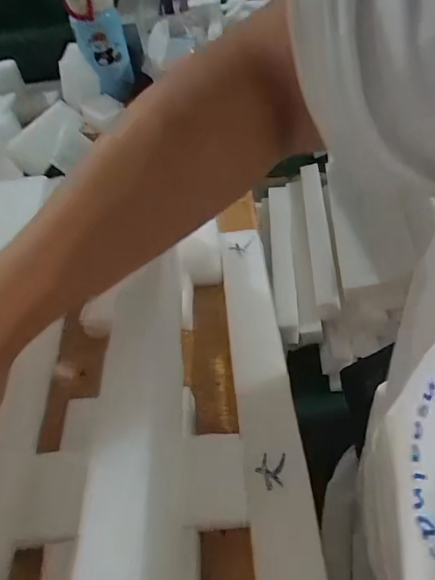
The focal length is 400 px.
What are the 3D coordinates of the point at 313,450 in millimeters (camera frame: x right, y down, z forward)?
(111, 184, 463)

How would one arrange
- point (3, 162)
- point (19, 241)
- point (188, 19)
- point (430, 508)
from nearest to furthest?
point (430, 508), point (19, 241), point (3, 162), point (188, 19)

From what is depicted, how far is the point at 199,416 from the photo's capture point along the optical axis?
1.092 ft

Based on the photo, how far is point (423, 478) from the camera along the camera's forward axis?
5.80 inches

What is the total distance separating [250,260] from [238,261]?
0.038 feet

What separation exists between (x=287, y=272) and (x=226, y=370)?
20.51 inches

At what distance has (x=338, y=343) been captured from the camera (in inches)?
37.73

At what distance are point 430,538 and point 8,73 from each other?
33.11 inches

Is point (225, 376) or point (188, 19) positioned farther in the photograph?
point (188, 19)

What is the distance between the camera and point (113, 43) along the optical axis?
2.042 ft

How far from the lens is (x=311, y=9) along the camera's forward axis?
17.3 cm

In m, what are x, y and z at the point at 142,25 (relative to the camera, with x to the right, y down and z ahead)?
(-0.140, -0.497, 0.738)

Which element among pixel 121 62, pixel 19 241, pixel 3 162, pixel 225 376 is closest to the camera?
pixel 19 241

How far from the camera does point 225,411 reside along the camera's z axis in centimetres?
34.0

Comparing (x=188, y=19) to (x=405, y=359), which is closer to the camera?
(x=405, y=359)

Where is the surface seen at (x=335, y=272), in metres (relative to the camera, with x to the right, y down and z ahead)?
(0.255, -0.037, 0.858)

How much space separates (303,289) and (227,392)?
565 mm

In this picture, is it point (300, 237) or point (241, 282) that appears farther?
point (300, 237)

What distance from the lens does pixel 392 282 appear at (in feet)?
2.821

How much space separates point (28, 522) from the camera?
0.882ft

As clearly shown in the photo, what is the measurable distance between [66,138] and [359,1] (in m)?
0.484

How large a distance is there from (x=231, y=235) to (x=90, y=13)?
43.3 cm

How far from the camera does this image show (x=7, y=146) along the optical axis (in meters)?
0.503
